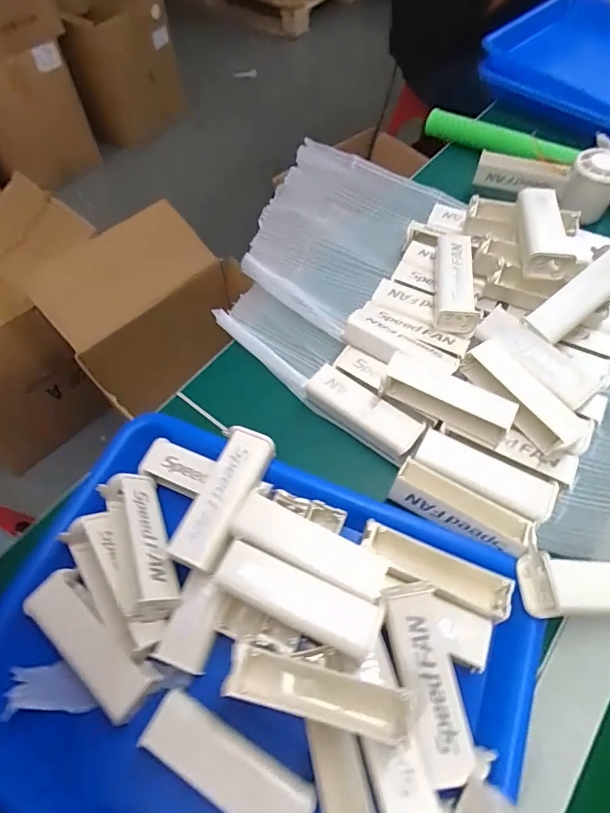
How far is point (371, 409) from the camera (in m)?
0.371
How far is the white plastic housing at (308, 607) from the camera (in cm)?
28.9
